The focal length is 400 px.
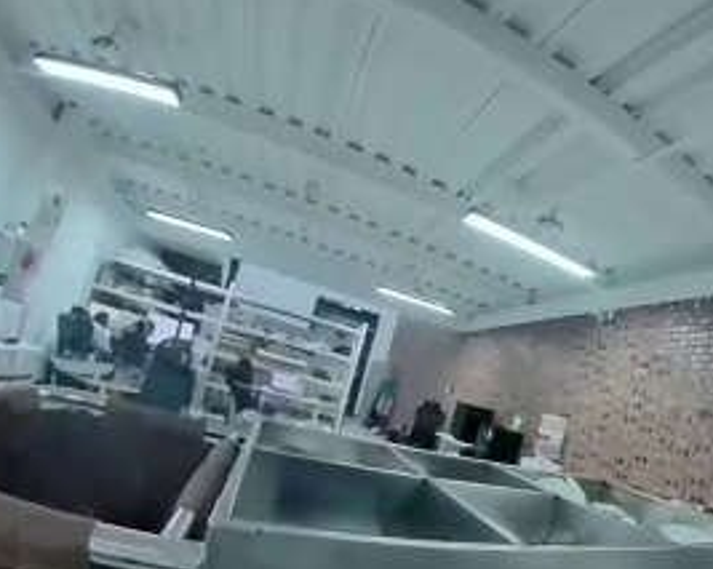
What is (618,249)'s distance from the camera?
292.8 cm

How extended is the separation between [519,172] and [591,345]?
1730 mm

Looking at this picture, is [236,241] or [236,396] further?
[236,241]

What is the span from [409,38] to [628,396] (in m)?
2.856

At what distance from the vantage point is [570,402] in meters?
3.178

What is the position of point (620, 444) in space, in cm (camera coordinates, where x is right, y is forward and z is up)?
(195.0, 241.7, -118.9)

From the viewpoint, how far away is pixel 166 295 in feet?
15.387

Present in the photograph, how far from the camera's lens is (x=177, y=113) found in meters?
3.526

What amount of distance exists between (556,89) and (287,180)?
9.790 feet

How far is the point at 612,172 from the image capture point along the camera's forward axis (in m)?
2.051

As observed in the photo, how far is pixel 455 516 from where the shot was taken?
1.160 ft

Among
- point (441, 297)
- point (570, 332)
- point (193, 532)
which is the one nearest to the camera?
point (193, 532)

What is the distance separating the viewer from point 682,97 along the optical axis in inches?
59.42

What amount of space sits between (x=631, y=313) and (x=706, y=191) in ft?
4.458

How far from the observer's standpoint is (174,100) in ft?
8.384

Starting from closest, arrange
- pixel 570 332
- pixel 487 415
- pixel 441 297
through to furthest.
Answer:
pixel 570 332 < pixel 487 415 < pixel 441 297

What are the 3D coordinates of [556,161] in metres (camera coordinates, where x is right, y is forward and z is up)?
(1.241, 2.423, 0.859)

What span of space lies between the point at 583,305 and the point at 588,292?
14.3 centimetres

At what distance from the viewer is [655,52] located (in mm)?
1404

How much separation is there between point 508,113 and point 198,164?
3.338 m

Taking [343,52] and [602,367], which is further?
[602,367]

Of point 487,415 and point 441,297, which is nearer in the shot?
point 487,415

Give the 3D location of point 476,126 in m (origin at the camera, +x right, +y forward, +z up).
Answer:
(0.705, 2.492, 1.028)
